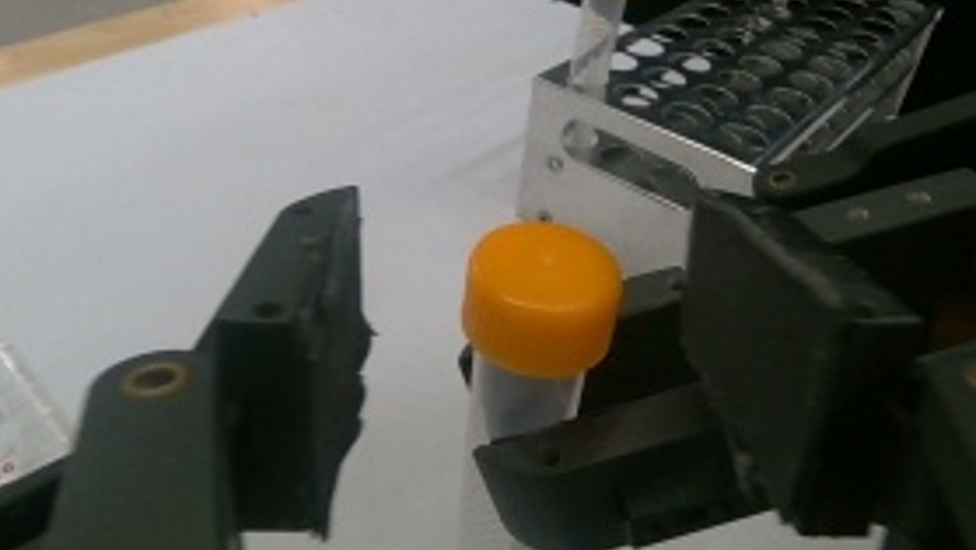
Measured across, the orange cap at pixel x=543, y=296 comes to 2.0cm.
